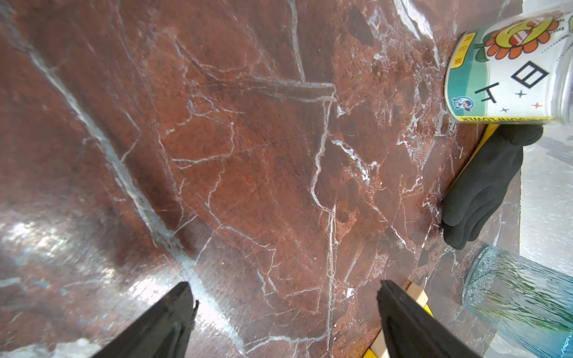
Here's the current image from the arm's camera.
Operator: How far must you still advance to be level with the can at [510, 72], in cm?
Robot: ~10.9 cm
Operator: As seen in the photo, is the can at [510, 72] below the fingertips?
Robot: no
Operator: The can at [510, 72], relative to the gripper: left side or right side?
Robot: right
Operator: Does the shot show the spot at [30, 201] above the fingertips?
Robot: yes
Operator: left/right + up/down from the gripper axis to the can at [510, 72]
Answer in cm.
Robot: 17.2 cm right, 8.6 cm up
